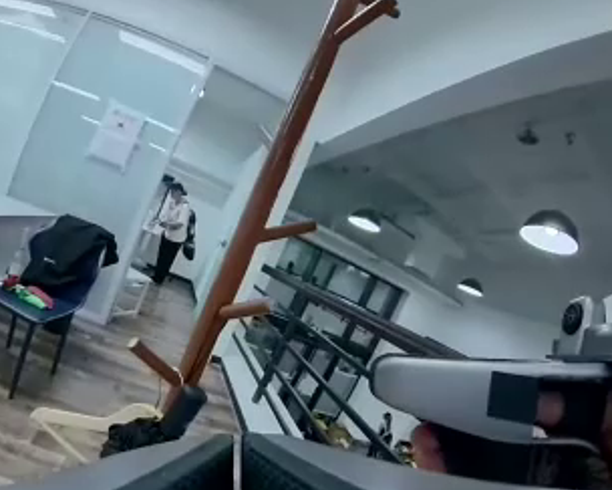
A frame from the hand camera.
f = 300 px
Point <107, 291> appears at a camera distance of 208.7 cm.
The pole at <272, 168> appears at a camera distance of 38.5 cm.
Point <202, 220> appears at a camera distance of 504.4 cm.
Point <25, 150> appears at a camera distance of 171.9 cm.
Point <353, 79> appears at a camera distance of 275.1 cm.
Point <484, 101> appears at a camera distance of 142.9 cm.
